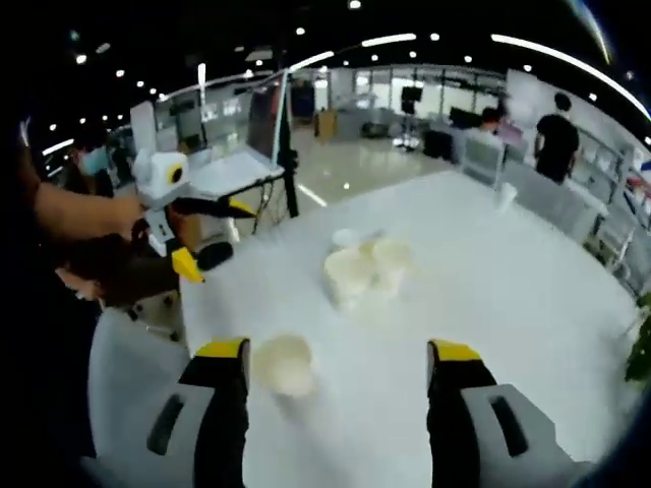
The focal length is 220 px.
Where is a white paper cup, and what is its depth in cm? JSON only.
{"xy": [392, 254], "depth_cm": 34.7}
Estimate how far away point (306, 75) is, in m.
4.20
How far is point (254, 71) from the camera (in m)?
3.90
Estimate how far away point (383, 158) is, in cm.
386.1
